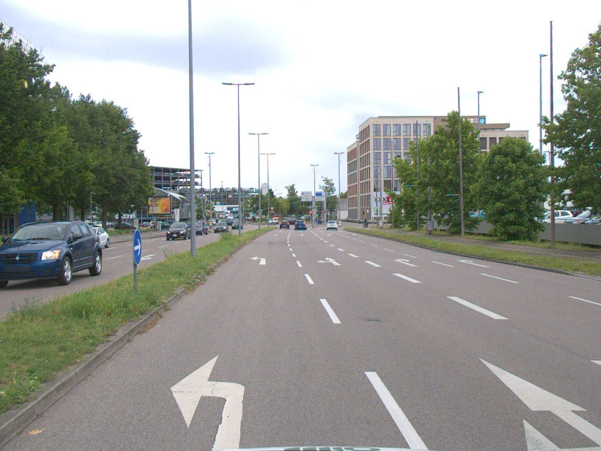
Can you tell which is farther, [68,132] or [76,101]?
[76,101]

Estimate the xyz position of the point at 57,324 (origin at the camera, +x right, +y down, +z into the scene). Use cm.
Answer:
(-319, 124, 796)

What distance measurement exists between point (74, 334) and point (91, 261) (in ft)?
32.8

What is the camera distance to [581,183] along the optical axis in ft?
90.8

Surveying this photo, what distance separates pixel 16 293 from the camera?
13157mm

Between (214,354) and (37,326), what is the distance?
2592mm

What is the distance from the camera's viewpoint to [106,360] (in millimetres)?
6439

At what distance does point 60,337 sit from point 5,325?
136 centimetres

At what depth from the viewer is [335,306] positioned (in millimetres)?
11126

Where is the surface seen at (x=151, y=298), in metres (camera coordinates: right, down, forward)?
(-2.40, 1.12, 9.75)

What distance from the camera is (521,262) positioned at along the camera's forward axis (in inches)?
923

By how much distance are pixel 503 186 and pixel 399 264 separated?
780 inches

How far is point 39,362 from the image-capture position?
586 cm

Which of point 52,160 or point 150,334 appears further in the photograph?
point 52,160

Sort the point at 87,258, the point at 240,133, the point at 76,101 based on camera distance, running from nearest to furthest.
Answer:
the point at 87,258 → the point at 240,133 → the point at 76,101

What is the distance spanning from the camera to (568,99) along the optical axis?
89.3 ft

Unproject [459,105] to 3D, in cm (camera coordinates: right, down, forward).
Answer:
(1262, -912, 4824)

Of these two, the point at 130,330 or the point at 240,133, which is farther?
the point at 240,133

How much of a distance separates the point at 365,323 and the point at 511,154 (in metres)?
33.4

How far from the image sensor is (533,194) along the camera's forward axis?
39.4 metres

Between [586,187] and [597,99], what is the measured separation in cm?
364

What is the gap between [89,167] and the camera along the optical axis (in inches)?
2438

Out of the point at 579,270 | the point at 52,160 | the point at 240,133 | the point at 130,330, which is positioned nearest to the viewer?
the point at 130,330
